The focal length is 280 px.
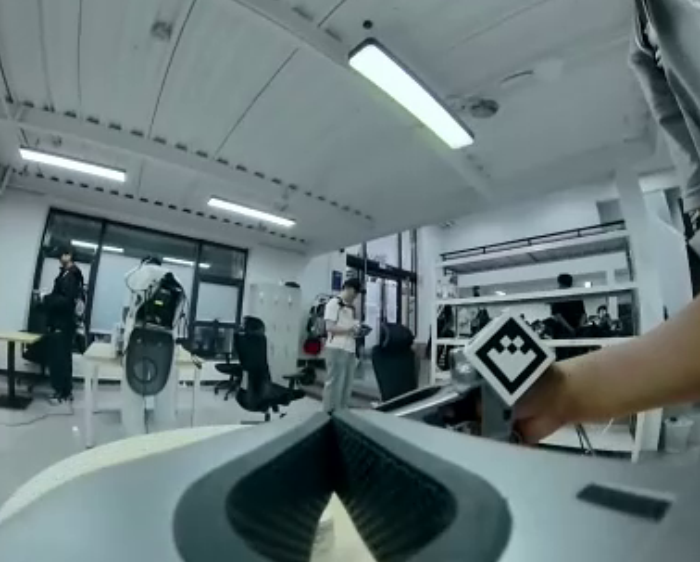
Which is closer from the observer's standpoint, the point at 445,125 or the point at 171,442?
the point at 171,442

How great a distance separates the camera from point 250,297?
4840 millimetres

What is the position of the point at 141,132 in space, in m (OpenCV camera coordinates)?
(-2.097, -1.501, 2.177)

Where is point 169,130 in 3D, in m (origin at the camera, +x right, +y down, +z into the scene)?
(-1.775, -1.487, 2.225)

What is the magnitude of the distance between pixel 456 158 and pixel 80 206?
5183 millimetres

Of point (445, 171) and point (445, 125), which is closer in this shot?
point (445, 125)

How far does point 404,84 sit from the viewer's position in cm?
148.0

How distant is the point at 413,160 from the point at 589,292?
2.16 meters

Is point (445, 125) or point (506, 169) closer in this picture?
point (445, 125)

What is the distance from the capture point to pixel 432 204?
3.90m

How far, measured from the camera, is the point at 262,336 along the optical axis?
7.710 feet

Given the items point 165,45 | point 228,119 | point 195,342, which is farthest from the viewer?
point 195,342

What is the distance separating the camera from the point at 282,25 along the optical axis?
1176 millimetres

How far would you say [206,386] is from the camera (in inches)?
162.40

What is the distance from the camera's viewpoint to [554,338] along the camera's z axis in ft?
7.52

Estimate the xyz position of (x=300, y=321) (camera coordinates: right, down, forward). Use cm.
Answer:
(-96.7, 81.3, 543.0)

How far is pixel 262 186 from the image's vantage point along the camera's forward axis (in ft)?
10.82

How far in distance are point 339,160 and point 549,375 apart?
307.3cm

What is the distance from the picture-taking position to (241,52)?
150.1cm

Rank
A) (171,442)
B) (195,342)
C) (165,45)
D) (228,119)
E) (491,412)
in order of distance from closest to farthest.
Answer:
1. (491,412)
2. (171,442)
3. (165,45)
4. (228,119)
5. (195,342)

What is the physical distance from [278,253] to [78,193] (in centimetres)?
363.8

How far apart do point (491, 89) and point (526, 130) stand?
72.2 centimetres

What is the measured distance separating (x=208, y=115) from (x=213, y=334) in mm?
3741
